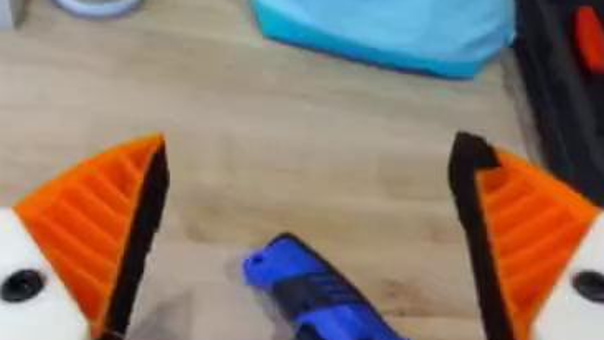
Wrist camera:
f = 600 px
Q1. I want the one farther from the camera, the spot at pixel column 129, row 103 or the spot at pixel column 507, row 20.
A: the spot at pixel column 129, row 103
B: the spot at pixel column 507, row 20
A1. B

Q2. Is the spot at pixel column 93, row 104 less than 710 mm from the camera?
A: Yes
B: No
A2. A

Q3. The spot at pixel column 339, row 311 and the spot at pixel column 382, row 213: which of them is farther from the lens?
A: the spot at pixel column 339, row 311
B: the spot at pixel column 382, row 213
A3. B

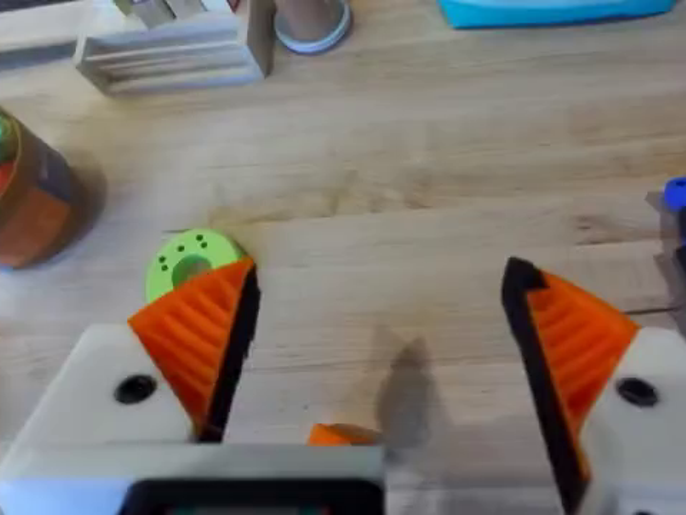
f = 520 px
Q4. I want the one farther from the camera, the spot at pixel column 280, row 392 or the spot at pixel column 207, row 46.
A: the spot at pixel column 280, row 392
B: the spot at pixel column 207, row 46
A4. B

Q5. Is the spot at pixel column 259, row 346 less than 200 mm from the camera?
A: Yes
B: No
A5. B

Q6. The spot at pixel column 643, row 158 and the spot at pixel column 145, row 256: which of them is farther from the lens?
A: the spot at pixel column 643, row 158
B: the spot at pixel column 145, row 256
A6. B

